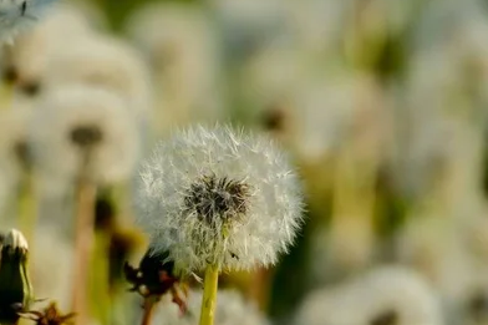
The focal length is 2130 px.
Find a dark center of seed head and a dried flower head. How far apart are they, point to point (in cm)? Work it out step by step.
Dark center of seed head: at (217, 198), depth ~ 53.7 cm
Dried flower head: at (219, 199), depth ~ 53.7 cm
Gap in the image plane ~ 0.1 cm
Depth gap = 53.7 - 53.7 = 0.0 cm
Total distance = sqrt(gap in the image plane**2 + depth gap**2) = sqrt(0.1**2 + 0.0**2) = 0.1 cm
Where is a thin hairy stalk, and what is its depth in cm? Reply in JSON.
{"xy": [82, 249], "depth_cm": 71.6}
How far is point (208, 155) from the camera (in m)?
0.546
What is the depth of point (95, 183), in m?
0.766
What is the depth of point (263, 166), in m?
0.541
